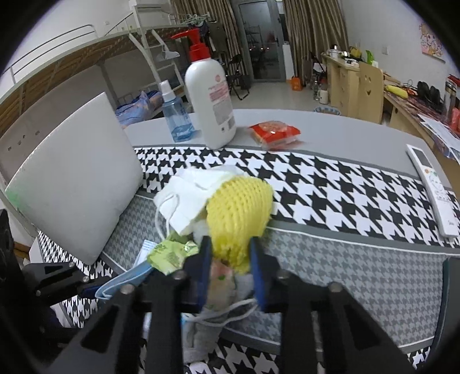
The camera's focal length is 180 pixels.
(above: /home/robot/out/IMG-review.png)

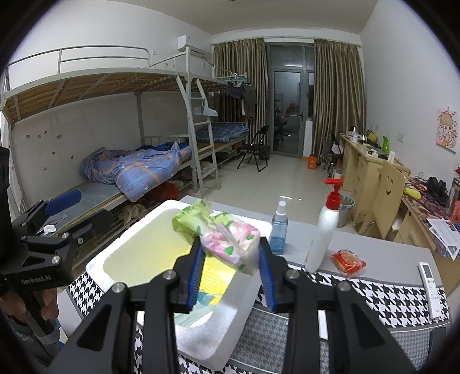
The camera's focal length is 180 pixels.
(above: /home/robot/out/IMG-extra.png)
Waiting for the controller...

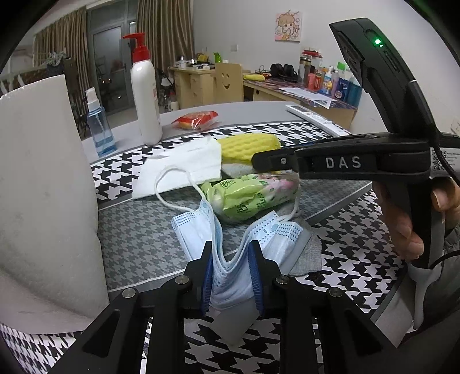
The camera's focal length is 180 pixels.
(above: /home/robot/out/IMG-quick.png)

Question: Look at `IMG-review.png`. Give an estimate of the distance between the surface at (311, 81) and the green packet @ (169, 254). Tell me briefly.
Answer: About 334.3 centimeters, straight-line.

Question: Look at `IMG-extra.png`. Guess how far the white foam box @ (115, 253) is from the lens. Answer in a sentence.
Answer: Its depth is about 17.2 centimeters.

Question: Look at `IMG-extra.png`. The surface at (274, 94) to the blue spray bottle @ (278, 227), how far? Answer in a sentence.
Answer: My estimate is 381.1 centimeters.

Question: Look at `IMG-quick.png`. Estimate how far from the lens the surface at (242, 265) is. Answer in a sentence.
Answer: That's 11.9 centimeters.

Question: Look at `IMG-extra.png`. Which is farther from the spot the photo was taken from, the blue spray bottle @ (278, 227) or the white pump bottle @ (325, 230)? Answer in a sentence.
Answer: The more distant is the blue spray bottle.

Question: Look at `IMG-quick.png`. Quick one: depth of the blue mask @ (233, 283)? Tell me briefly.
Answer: Somewhere near 11.2 centimeters.

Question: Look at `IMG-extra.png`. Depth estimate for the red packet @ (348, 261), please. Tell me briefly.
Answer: Looks like 30.3 centimeters.

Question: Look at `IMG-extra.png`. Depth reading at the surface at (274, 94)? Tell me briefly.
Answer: Roughly 329.2 centimeters.

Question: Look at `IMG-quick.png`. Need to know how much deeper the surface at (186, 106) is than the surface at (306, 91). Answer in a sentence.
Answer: It's 148.9 centimeters deeper.

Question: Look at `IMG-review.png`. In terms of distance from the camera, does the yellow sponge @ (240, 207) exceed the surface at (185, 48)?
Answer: No.

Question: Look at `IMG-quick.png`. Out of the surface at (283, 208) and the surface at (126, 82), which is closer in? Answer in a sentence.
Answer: The surface at (283, 208) is nearer the lens.

